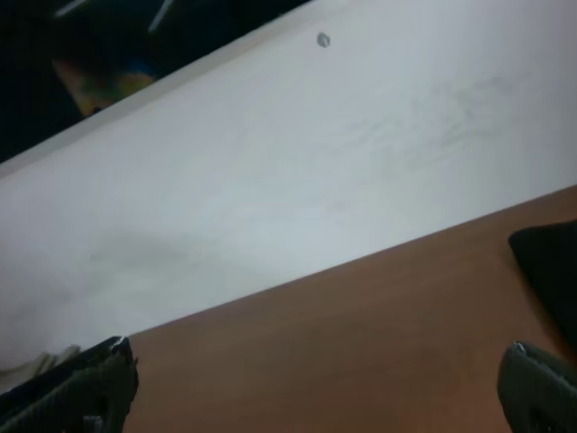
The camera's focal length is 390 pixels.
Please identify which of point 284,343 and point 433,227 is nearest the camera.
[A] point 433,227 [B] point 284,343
[B]
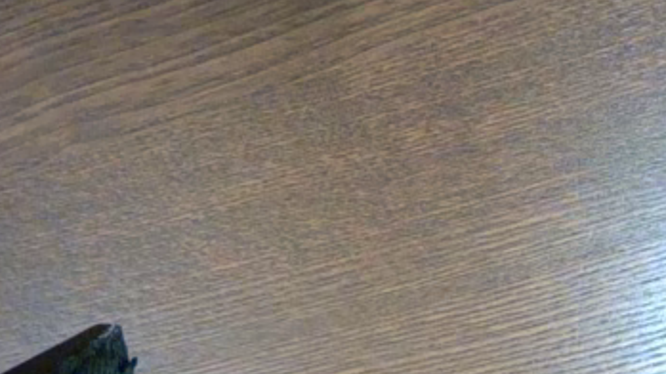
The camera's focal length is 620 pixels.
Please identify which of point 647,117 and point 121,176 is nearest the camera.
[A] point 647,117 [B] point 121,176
[A]
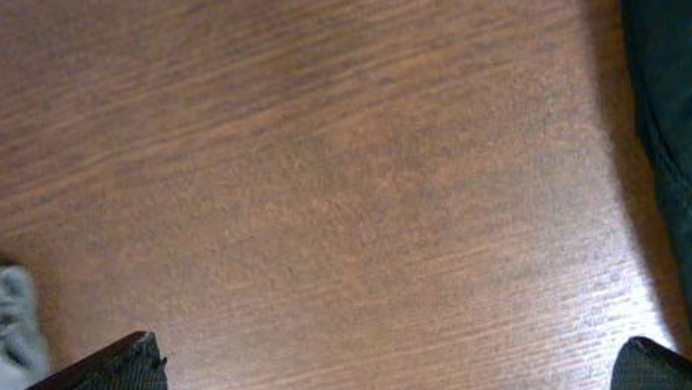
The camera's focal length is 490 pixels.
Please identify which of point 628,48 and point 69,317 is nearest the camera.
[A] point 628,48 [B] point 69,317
[A]
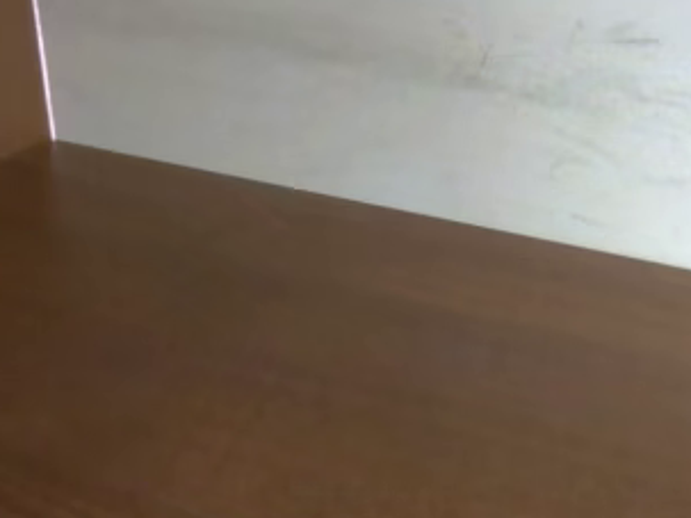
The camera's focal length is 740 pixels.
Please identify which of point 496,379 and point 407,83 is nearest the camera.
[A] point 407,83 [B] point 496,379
[B]
